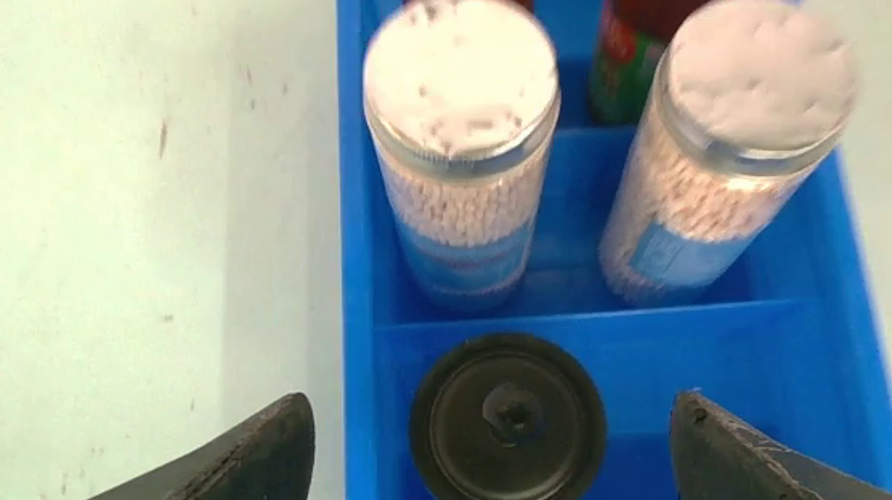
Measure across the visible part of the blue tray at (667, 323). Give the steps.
True size ≈ 19.5 cm
Opposite edges: (345, 330), (871, 320)
Apparent size = √((871 − 345)² + (330 − 320)²) = 526 px
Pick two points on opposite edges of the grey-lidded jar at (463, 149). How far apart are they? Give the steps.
True size ≈ 5.2 cm
Opposite edges: (376, 149), (547, 149)
Apparent size = 547 − 376 = 171 px
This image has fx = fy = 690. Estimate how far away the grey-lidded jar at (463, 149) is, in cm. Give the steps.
Depth = focal length × true size / apparent size = 690 × 5.2 / 171 = 21.0 cm
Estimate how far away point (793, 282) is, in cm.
29.8
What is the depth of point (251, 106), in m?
0.369
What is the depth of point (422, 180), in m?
0.211
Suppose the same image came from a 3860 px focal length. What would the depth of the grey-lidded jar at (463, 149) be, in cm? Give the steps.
Depth = focal length × true size / apparent size = 3860 × 5.2 / 171 = 117.4 cm
